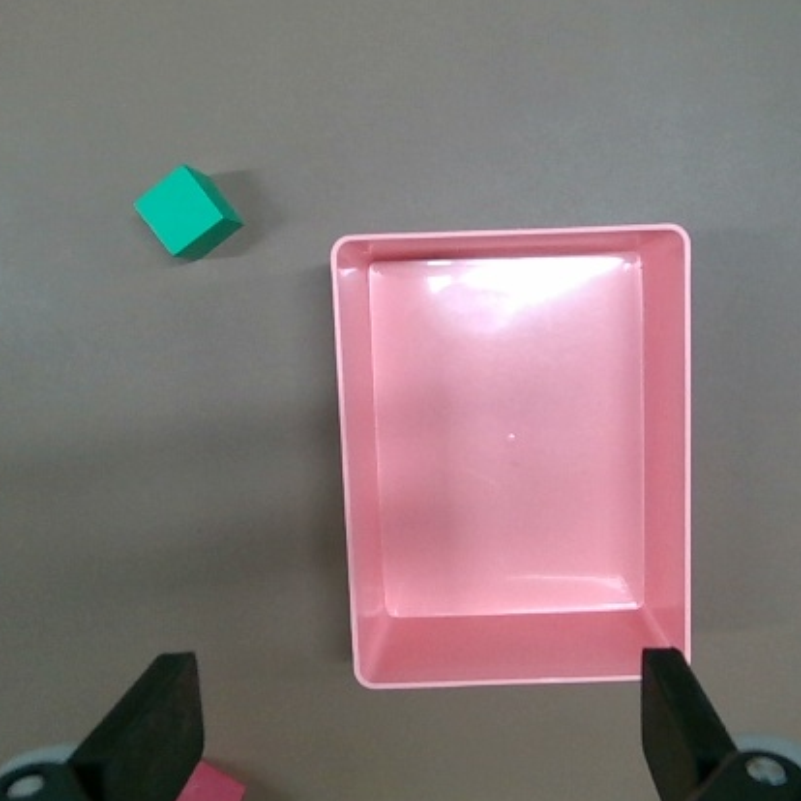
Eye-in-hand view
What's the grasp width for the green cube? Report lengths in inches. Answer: 2in
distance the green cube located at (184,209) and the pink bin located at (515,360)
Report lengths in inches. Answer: 11in
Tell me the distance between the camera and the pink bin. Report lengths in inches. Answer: 24in
